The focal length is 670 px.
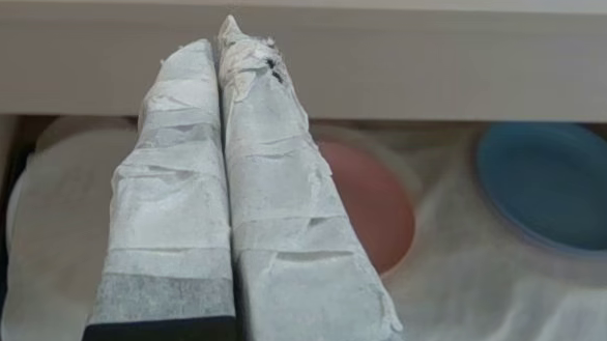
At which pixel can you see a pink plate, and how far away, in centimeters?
[377,204], 83.1 centimeters

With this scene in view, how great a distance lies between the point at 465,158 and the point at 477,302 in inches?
7.36

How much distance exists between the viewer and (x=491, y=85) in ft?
1.479

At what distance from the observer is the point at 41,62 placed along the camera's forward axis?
370 mm

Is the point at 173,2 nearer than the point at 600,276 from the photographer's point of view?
Yes

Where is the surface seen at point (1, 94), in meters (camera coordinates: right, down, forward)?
(-0.188, -0.046, 0.390)

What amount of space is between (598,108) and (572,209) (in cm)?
42.3

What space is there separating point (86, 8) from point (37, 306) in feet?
1.443

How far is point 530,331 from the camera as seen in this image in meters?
0.818

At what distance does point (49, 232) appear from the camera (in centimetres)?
72.6

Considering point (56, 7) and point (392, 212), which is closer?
point (56, 7)

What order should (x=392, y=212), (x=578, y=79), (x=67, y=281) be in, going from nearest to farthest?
(x=578, y=79) → (x=67, y=281) → (x=392, y=212)

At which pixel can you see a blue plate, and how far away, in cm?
(562, 185), 90.7 cm

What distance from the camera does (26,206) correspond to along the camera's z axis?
737mm

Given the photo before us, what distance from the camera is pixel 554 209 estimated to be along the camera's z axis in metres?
0.879

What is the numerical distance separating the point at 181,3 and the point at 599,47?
0.833ft

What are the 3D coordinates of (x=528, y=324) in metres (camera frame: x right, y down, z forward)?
(0.237, 0.164, 0.816)

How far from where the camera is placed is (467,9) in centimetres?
39.2

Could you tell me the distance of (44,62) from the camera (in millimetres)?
370
